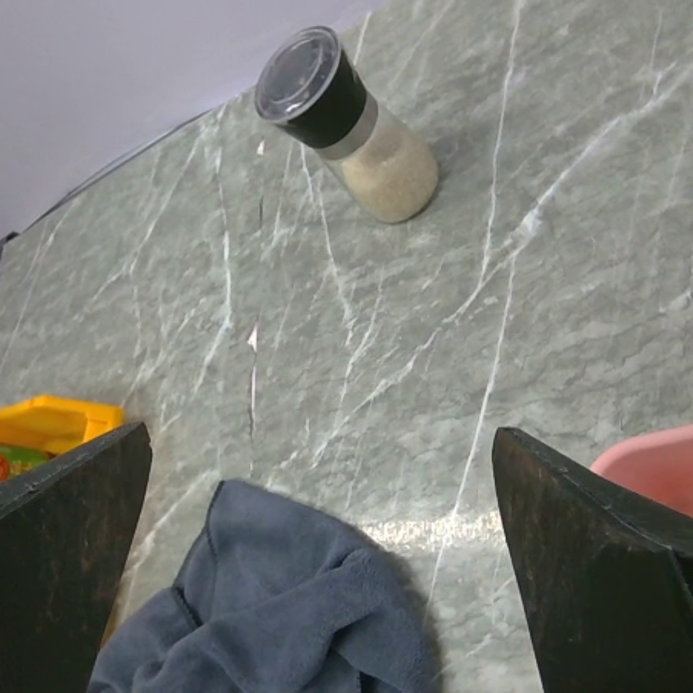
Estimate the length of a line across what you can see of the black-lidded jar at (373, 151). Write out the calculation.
Real span: about 13.8 cm
Edge pixels: (275, 53), (426, 204)
Span in the image = sqrt((426 - 275)^2 + (204 - 53)^2) = 214 px
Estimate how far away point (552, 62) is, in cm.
40.5
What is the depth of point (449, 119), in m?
0.44
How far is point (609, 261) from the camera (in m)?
0.34
